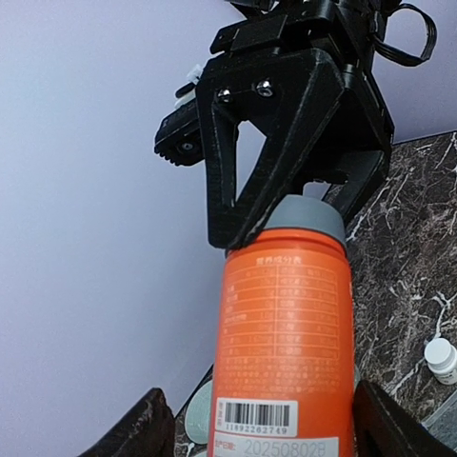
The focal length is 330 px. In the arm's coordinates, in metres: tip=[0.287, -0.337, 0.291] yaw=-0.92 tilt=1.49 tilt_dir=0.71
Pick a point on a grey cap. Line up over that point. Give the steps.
Grey cap: pixel (297, 211)
Going straight down, the gripper lands at: (264, 403)
Offset right in the image ≈ 0.034 m
Offset up in the image ≈ 0.052 m
Image right, in the arm's axes = (cos(yaw), sin(yaw)) = (cos(-0.92), sin(-0.92)) = (0.606, -0.796)
Image up, in the arm's axes = (-sin(yaw), cos(yaw)) = (0.796, 0.606)
Move = offset right × image right + offset up × image up = 0.034 × (0.606, -0.796) + 0.052 × (0.796, 0.606) = (0.062, 0.004) m
New position = tip + move = (0.287, -0.337) + (0.062, 0.004) = (0.349, -0.333) m
Length of the move = √(0.062² + 0.004²) = 0.062 m
Lined up to begin with (within 0.02 m)? 0.062 ≥ 0.02, so no
